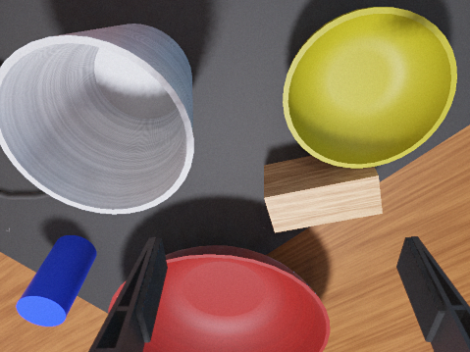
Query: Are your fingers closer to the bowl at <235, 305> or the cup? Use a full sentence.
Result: Given the bowl at <235, 305> and the cup, the closer one to the gripper is the cup.
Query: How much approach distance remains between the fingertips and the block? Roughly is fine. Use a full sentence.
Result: The block lies ahead of the gripper tips, along the gripper axis, by 9 cm.
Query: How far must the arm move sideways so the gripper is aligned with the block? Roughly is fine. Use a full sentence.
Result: The lateral shift required before the jaws line up with the block is 3 cm to the right.
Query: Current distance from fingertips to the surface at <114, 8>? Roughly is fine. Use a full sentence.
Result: Distance from the claw tips to the surface at <114, 8> is estimated at 17 cm.
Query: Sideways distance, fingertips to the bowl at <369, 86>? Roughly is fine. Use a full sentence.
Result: With respect to the gripper tips, the lateral displacement of the bowl at <369, 86> is 6 cm to the right.
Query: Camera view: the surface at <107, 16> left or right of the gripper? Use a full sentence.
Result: To bring the tool in line with the surface at <107, 16>, nudge it left.
